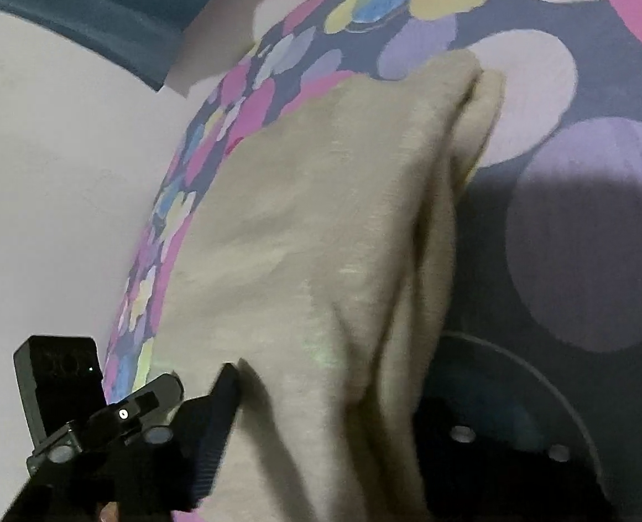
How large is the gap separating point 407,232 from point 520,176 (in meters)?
0.050

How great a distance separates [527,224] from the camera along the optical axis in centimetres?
9.8

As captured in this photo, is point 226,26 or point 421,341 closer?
point 421,341

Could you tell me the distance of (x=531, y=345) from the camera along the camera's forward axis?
0.272ft

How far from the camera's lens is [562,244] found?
8.6cm

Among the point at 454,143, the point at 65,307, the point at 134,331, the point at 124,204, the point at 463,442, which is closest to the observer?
the point at 463,442

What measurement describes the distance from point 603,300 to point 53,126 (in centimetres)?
132.5

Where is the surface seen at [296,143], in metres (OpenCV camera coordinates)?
(-0.017, -0.085, 0.236)

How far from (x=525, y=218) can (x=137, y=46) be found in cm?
74.7

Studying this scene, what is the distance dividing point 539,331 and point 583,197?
4.6 centimetres

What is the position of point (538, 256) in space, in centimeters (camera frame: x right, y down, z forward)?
(6.8, -0.3, 9.1)

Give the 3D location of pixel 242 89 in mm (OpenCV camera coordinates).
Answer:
(-142, -318, 562)

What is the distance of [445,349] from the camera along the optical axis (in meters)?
0.106

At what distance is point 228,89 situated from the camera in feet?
2.128

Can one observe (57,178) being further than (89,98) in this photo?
Yes

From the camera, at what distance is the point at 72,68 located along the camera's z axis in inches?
24.99

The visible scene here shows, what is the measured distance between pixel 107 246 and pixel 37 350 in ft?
3.413

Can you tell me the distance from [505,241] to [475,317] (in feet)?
0.091

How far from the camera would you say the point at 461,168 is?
0.417 ft

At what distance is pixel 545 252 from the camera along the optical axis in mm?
90

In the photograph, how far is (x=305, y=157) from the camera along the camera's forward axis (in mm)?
215

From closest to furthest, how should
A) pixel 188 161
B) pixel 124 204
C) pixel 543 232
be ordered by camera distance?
1. pixel 543 232
2. pixel 188 161
3. pixel 124 204
